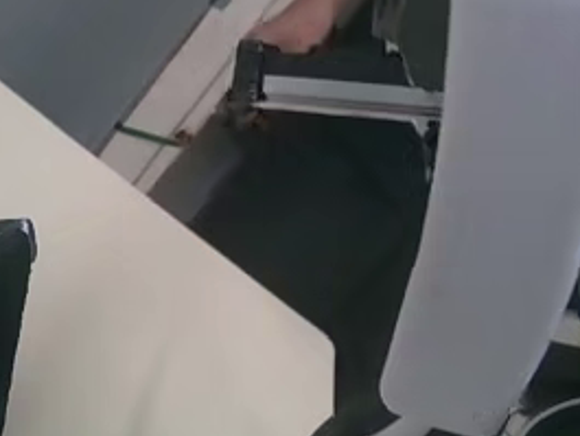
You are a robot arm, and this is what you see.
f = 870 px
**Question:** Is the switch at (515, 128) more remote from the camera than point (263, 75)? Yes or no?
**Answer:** No

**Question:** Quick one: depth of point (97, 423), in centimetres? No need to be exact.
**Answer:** Its depth is about 36 centimetres.

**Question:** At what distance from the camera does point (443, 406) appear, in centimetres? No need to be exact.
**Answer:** The camera is 9 centimetres from point (443, 406).

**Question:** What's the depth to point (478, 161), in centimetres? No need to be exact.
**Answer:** Its depth is about 7 centimetres.

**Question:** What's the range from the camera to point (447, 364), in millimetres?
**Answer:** Around 88 millimetres.

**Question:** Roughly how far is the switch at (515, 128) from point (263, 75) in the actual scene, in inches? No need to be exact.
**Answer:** My estimate is 4 inches.

